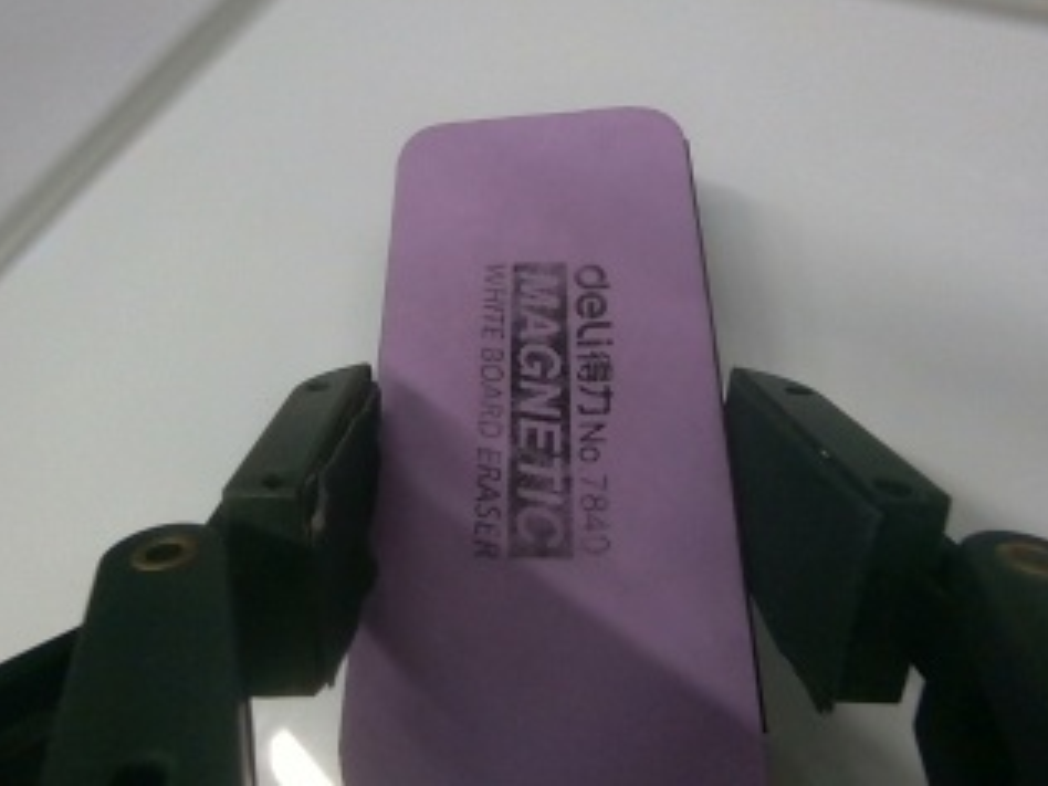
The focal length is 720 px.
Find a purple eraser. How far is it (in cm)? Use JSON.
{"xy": [552, 671], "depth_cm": 7.6}
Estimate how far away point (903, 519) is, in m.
0.06
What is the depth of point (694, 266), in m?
0.10
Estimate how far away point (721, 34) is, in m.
0.17
